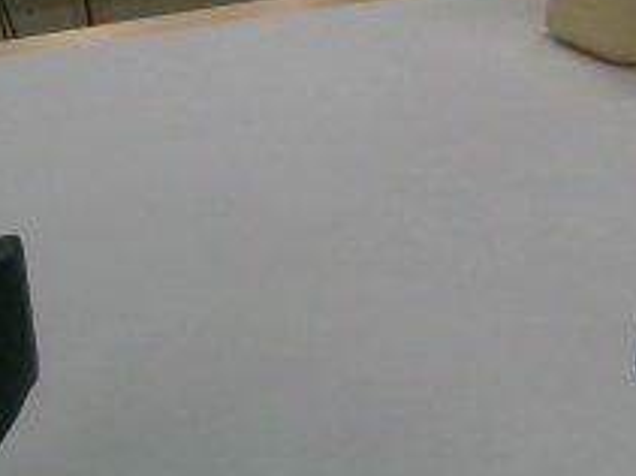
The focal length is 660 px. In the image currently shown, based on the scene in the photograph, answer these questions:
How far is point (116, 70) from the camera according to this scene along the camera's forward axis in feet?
1.26

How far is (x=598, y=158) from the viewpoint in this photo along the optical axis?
33.2 cm

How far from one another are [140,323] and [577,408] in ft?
0.47

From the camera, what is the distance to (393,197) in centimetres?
29.4

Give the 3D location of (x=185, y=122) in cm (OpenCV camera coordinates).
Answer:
(-7.0, -6.1, 33.8)

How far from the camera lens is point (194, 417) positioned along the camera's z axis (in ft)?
0.65

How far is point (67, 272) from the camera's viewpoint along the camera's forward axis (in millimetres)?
244

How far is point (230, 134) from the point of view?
331 mm

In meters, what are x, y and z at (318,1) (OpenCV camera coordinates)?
(-0.001, -0.208, 0.568)

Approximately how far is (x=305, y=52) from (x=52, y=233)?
0.22 m

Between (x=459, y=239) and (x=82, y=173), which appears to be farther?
(x=82, y=173)

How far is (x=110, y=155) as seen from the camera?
310 millimetres

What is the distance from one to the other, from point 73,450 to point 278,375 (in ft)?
0.21

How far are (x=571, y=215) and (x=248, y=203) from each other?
140 mm

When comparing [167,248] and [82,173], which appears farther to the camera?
[82,173]

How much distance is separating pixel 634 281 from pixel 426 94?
0.543 feet

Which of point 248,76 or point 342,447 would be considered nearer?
point 342,447

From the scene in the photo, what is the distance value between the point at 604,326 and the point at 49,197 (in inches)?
8.96

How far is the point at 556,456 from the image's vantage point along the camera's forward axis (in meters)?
0.20

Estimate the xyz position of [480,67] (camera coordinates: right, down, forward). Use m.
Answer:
(0.101, -0.106, 0.412)

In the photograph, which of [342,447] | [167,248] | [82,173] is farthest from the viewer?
[82,173]

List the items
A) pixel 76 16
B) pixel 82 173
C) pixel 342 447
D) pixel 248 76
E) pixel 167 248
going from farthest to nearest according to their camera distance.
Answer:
pixel 76 16, pixel 248 76, pixel 82 173, pixel 167 248, pixel 342 447

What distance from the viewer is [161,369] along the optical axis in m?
0.21
